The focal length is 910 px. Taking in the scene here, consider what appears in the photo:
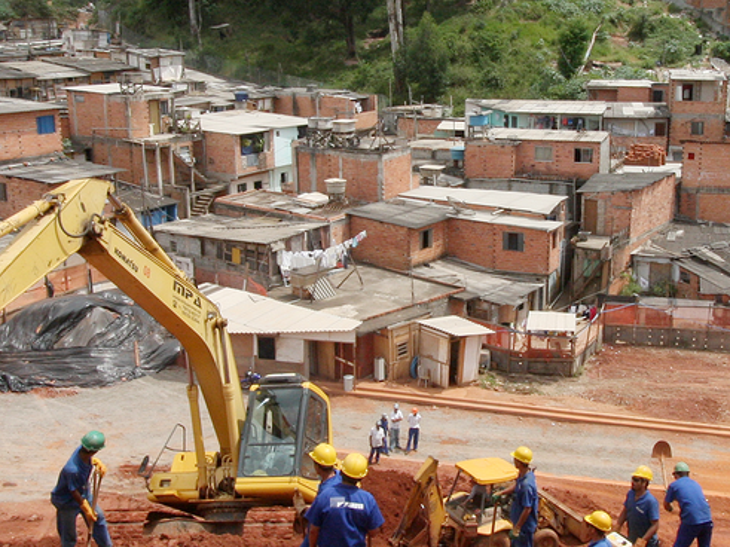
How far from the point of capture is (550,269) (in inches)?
967

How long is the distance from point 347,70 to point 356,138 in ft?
64.9

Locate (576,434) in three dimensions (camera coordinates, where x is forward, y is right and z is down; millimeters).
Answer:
(17563, 3979, 2993)

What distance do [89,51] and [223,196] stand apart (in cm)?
2315

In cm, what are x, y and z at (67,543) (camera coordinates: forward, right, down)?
(959, -306, 274)

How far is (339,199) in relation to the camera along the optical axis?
87.3ft

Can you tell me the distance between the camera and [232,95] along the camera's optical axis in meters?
39.6

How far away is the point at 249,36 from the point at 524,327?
3674 centimetres

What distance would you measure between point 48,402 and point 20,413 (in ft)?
2.34

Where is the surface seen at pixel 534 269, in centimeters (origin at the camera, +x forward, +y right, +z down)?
(2443, 451, -16)

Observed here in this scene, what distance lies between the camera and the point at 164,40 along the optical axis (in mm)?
54815

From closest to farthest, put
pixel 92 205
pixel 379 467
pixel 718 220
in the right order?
pixel 92 205 < pixel 379 467 < pixel 718 220

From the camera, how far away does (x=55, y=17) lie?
206ft

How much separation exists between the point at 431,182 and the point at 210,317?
20.3m

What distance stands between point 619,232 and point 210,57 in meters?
30.5

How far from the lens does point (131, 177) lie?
105ft

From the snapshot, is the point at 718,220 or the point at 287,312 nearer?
the point at 287,312

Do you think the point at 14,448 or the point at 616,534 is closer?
the point at 616,534

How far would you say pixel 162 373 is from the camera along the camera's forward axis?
19998 millimetres

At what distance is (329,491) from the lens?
7878 mm

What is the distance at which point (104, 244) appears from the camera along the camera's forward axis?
9471mm

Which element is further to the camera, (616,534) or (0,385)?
(0,385)

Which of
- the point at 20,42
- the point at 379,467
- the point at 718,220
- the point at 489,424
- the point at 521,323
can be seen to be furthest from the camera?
the point at 20,42
